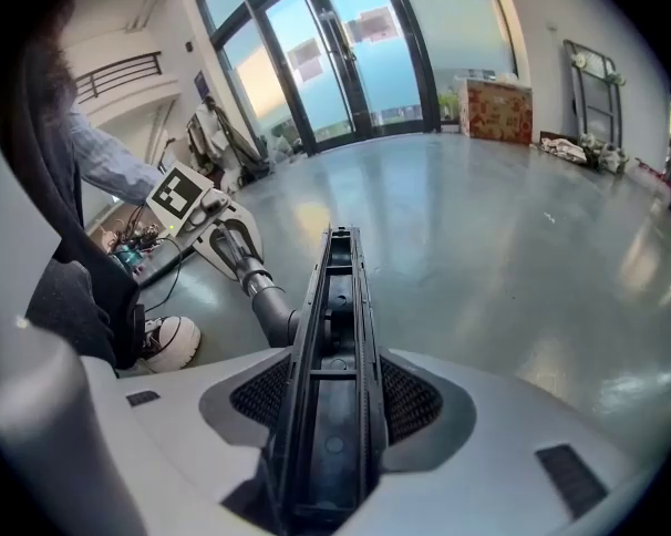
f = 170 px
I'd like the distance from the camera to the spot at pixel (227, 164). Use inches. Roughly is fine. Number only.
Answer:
77
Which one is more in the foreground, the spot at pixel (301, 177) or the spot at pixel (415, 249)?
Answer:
spot at pixel (415, 249)
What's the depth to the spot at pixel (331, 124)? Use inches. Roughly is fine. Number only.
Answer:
70
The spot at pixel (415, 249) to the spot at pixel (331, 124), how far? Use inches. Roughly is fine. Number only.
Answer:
94
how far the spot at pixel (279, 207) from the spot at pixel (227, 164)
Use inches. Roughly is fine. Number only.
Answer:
90
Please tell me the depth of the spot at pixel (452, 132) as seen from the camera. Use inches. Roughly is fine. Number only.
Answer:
50
